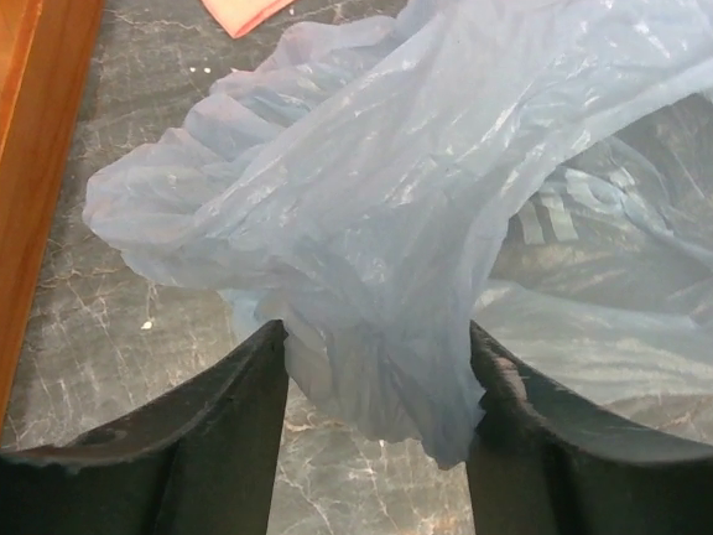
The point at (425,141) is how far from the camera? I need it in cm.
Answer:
13.6
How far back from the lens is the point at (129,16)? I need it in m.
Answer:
0.278
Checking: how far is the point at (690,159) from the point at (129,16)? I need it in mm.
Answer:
284
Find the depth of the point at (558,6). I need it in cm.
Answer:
14.4
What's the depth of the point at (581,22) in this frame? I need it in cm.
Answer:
14.2
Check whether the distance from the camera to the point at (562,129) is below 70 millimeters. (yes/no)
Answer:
No
